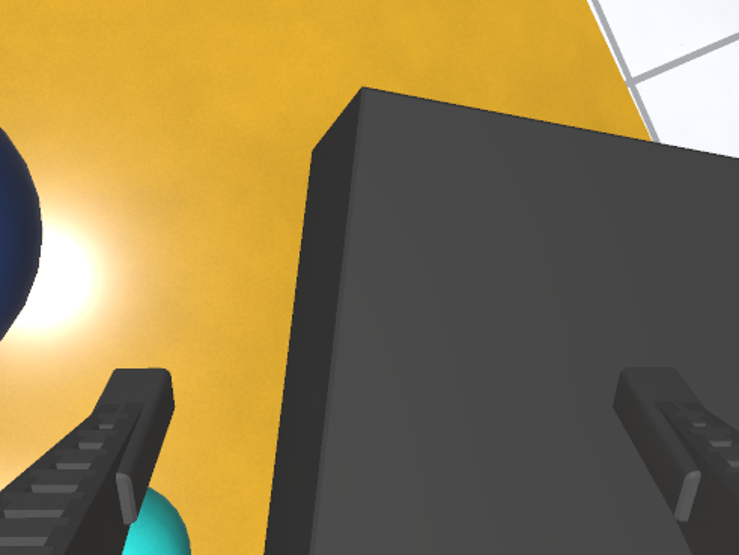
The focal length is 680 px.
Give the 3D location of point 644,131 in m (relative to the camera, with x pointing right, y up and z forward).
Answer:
(0.092, 0.049, 0.229)

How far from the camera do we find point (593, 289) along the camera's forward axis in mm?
152

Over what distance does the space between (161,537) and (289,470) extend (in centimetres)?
3.2

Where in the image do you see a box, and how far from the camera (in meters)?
(518, 354), 0.147 meters

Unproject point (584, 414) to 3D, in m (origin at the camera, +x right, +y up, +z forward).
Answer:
(0.046, -0.029, 0.150)

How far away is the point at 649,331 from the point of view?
0.155m

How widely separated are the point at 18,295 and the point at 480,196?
0.325 ft

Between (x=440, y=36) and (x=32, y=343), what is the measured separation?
0.148m

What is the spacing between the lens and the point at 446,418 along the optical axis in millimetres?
142

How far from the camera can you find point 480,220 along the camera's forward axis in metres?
0.146

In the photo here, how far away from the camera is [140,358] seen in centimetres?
18.5

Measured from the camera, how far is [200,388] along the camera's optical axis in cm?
18.9

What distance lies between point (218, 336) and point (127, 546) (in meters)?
0.060

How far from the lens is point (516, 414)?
0.479ft

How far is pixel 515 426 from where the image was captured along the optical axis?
146 mm
